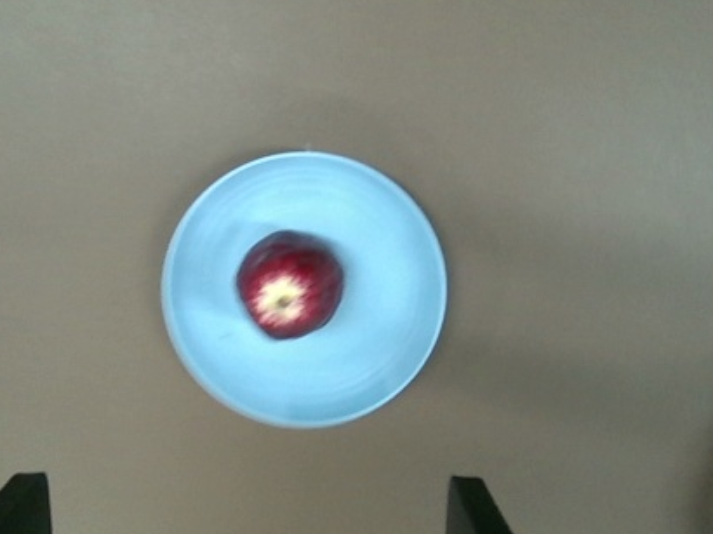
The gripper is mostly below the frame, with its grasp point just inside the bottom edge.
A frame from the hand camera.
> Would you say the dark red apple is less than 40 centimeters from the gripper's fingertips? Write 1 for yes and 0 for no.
1
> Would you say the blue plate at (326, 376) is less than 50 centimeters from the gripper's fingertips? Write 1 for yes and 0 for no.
1
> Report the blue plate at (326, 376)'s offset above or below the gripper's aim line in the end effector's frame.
5.3 centimeters down
